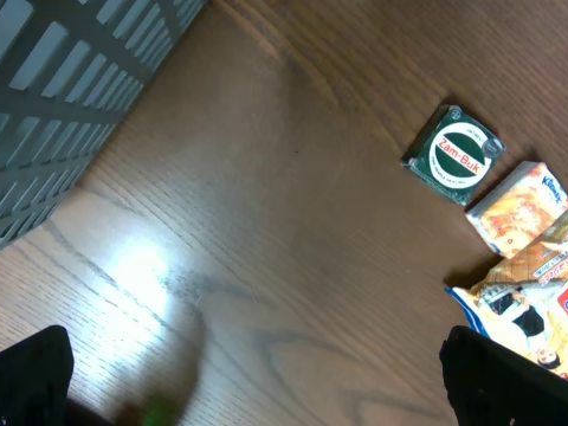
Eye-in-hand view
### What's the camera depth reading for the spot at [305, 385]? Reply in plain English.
The spot at [305, 385] lies at roughly 38.1 cm from the camera.

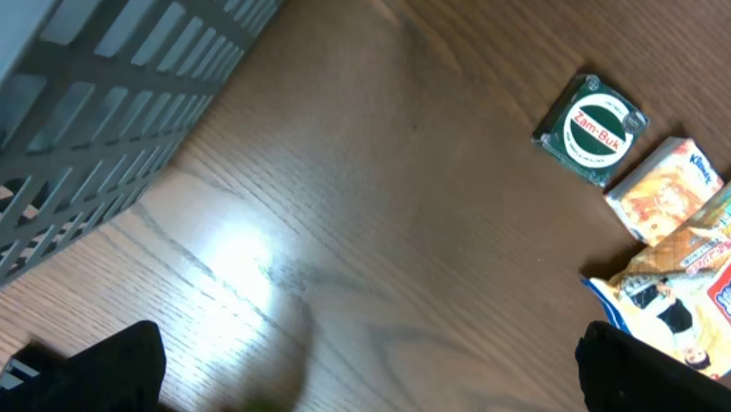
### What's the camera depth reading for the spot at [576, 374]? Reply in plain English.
The spot at [576, 374] lies at roughly 38.5 cm from the camera.

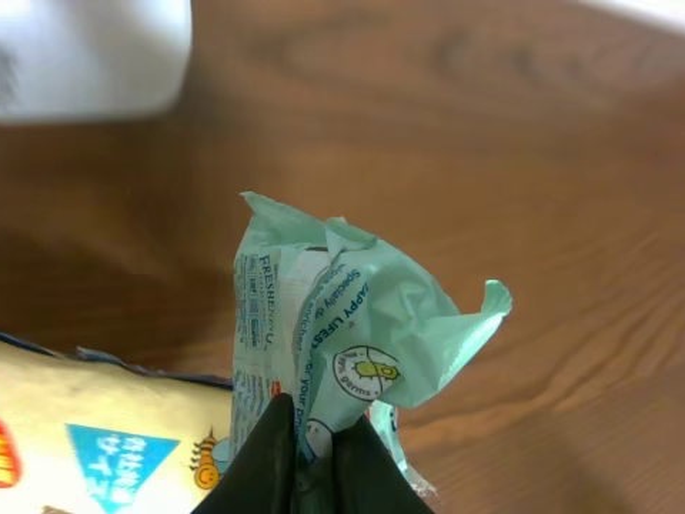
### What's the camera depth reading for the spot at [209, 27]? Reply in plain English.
The spot at [209, 27] lies at roughly 24.2 cm from the camera.

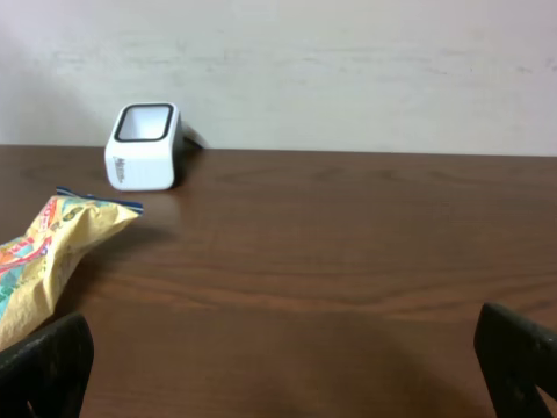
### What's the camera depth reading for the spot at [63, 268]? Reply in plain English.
The spot at [63, 268] lies at roughly 31.2 cm from the camera.

